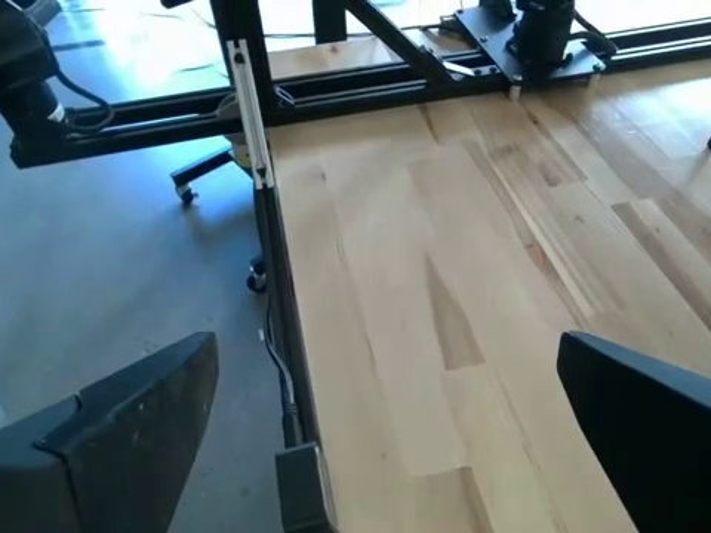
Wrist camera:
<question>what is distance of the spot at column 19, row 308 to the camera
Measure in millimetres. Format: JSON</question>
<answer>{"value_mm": 1482}</answer>
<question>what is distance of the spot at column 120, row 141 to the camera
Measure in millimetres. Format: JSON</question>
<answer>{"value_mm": 560}</answer>
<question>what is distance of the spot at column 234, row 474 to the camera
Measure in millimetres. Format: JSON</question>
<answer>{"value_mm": 1146}</answer>
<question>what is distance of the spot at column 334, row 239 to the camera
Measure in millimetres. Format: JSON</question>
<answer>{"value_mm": 456}</answer>
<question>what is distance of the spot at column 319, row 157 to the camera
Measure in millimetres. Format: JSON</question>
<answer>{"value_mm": 536}</answer>
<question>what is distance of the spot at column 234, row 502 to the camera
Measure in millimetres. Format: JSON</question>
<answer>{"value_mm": 1106}</answer>
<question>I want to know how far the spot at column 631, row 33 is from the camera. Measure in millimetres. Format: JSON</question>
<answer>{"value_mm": 642}</answer>
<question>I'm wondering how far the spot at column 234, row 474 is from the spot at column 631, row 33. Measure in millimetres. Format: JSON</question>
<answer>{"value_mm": 1167}</answer>
